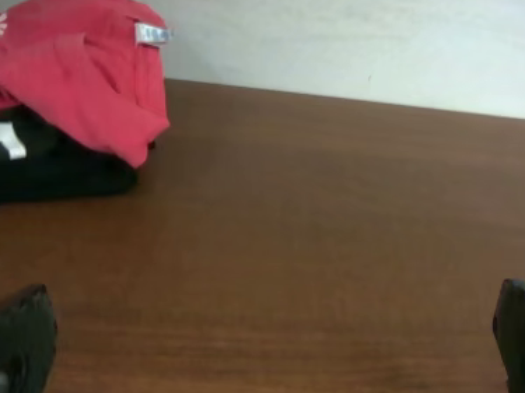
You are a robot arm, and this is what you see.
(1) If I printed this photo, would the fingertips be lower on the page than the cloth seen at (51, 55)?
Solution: yes
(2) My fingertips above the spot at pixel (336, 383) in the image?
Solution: yes
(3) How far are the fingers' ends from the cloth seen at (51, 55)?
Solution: ~31.4 cm
